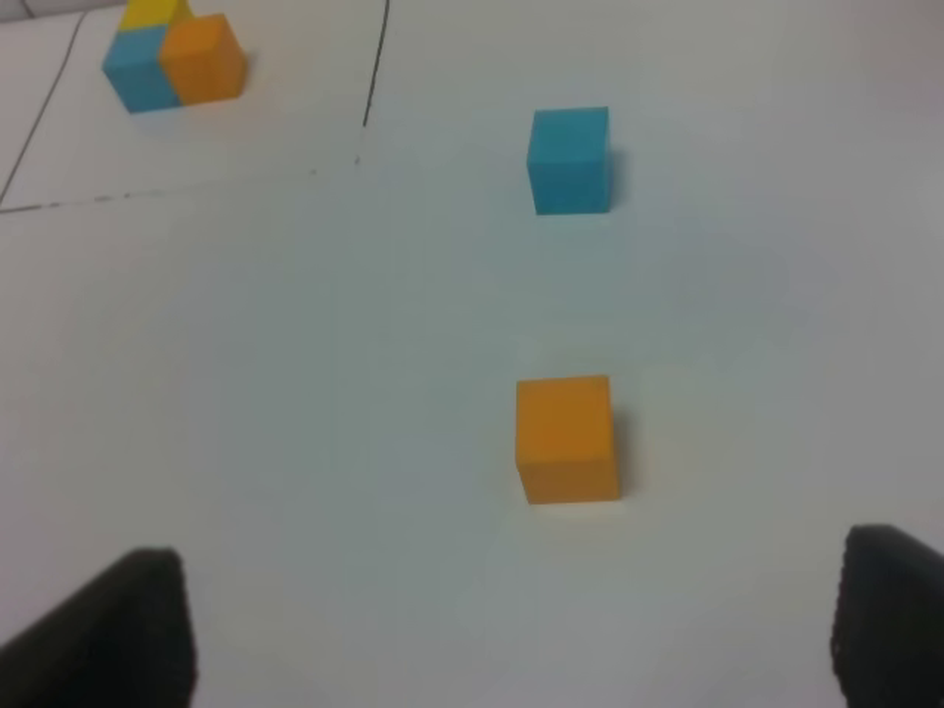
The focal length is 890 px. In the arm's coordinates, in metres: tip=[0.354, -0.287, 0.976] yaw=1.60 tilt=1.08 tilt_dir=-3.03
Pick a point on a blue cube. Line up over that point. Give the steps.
Blue cube: at (571, 161)
Spot straight below the gripper: below the image
Offset right in the image: about 0.021 m
Offset up in the image: about 0.313 m
Image right, in the arm's axes = (cos(yaw), sin(yaw)) = (cos(1.60), sin(1.60)) = (-0.029, 1.000)
Image up, in the arm's axes = (-sin(yaw), cos(yaw)) = (-1.000, -0.029)
Move = offset right * image right + offset up * image up = 0.021 * (-0.029, 1.000) + 0.313 * (-1.000, -0.029) = (-0.314, 0.012) m
Target = tip + move = (0.354, -0.287) + (-0.314, 0.012) = (0.040, -0.275) m
Length of the move = sqrt((-0.314)^2 + 0.012^2) = 0.314 m
Already lined up (within 0.02 m)? 0.314 >= 0.02, so no
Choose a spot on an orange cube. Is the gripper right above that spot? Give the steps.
Orange cube: at (568, 437)
Spot straight below the gripper: below the image
Offset right in the image: about 0.005 m
Offset up in the image: about 0.150 m
Image right, in the arm's axes = (cos(yaw), sin(yaw)) = (cos(1.60), sin(1.60)) = (-0.029, 1.000)
Image up, in the arm's axes = (-sin(yaw), cos(yaw)) = (-1.000, -0.029)
Move = offset right * image right + offset up * image up = 0.005 * (-0.029, 1.000) + 0.150 * (-1.000, -0.029) = (-0.150, 0.001) m
Target = tip + move = (0.354, -0.287) + (-0.150, 0.001) = (0.204, -0.286) m
Length of the move = sqrt((-0.150)^2 + 0.001^2) = 0.150 m
Lined up (within 0.02 m)? 0.150 >= 0.02, so no
